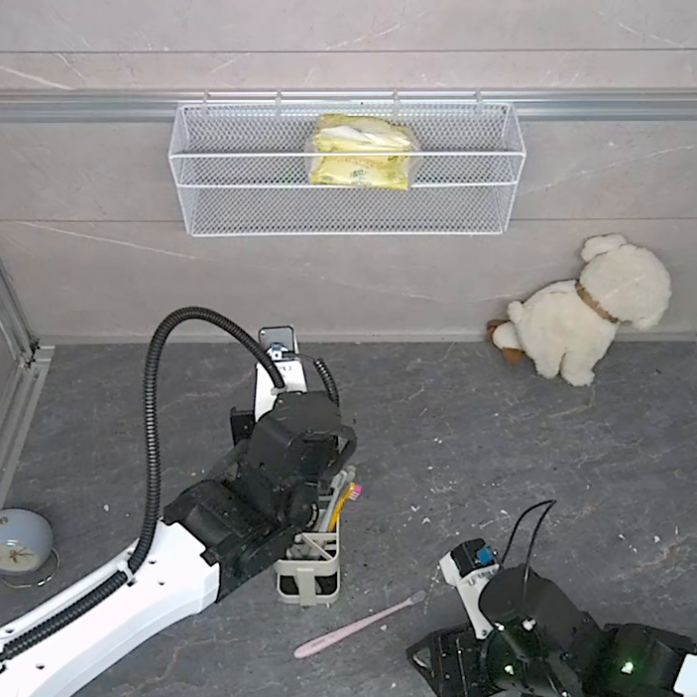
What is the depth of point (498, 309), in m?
1.191
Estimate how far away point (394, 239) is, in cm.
111.1
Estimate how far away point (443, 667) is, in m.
0.702
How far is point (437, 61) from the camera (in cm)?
90.7
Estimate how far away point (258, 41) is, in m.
0.886
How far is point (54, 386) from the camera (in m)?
1.179
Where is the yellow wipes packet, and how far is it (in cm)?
(351, 150), 89.5 cm
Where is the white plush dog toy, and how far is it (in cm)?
(565, 329), 111.6 cm
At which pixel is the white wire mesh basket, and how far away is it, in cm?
(279, 168), 91.7 cm
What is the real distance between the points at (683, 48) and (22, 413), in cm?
108.1
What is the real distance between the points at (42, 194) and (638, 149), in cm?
85.0
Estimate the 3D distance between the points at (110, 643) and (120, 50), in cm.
74.0
